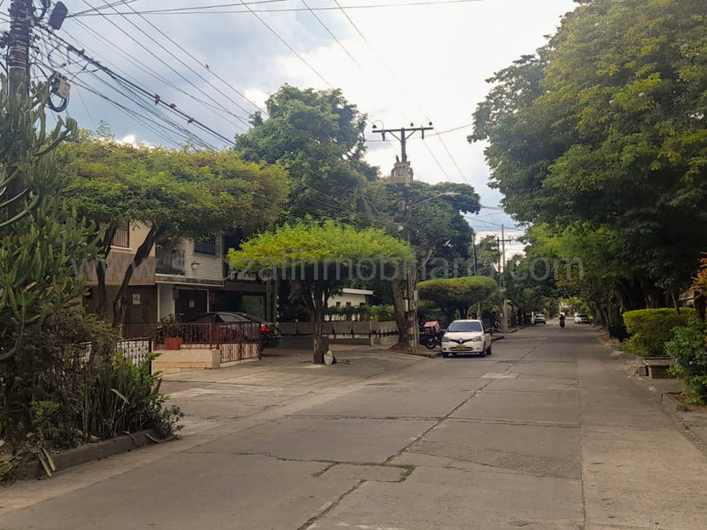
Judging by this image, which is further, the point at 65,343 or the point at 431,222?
the point at 431,222

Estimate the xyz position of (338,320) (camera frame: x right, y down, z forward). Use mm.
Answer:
(-822, 2945, 39209)

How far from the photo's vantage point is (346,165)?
3383 cm

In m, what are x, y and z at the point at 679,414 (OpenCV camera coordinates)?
(5.69, 2.62, 13.13)

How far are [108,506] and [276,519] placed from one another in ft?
5.58

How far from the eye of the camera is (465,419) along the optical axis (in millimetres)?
12421

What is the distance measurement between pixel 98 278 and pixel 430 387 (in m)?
9.86

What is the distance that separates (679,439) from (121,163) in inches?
572

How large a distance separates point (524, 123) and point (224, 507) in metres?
11.4

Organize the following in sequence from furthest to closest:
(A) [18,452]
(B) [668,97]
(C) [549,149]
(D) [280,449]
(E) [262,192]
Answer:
(E) [262,192] > (C) [549,149] > (B) [668,97] > (D) [280,449] > (A) [18,452]

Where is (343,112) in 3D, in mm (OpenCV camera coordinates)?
(-495, -7360, 35674)

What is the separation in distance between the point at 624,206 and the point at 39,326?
11.0m

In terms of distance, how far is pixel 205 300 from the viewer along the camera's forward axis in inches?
1318

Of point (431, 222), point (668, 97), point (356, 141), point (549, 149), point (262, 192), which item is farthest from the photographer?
point (431, 222)

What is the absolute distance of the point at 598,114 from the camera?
13.3 m

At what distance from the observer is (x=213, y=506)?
266 inches

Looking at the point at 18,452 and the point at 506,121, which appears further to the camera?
the point at 506,121

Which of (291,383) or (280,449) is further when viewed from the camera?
(291,383)

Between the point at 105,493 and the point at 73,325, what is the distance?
2305 millimetres

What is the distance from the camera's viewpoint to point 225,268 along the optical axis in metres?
33.8

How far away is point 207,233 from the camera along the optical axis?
21535 millimetres

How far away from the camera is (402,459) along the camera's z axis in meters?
8.91

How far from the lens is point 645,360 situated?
20211mm
